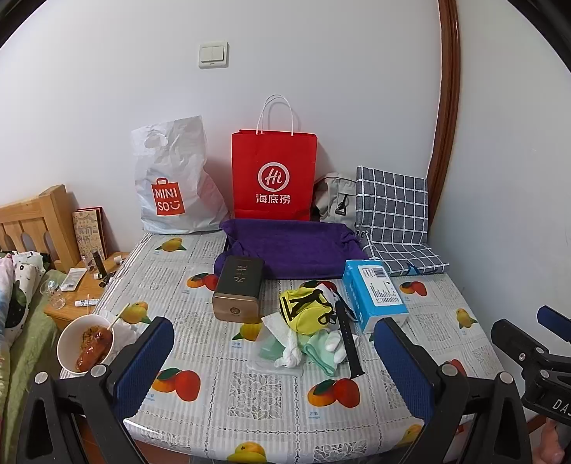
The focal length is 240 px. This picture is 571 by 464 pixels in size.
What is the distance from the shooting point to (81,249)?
0.729 metres

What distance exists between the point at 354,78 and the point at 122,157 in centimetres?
81.4

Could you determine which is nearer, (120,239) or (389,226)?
(389,226)

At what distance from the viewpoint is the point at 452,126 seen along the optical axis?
2.122ft

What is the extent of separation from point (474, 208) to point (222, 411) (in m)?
0.858

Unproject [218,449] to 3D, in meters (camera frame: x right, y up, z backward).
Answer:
(-0.084, -0.280, -0.203)

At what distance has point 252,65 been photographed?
0.583m

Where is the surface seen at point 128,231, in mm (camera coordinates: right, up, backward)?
(-615, 12, -797)

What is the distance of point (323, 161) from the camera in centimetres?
75.4

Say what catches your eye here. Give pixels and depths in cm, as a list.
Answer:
- black watch strap (348, 344): 35.0 cm
- checked cushion (393, 218): 65.2 cm
- blue tissue pack (376, 298): 40.7 cm
- dark tin (238, 292): 38.8 cm
- red paper bag (275, 179): 64.5 cm
- folded purple towel (294, 249): 61.7 cm

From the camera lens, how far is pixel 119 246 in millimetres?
823

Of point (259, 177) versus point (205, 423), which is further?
point (259, 177)

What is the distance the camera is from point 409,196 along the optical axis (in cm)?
66.3

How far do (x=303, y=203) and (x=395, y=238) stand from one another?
0.296m

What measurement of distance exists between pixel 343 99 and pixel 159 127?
0.541m

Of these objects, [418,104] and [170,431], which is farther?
[418,104]

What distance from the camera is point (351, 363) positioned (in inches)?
13.10

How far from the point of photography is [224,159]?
2.358 feet
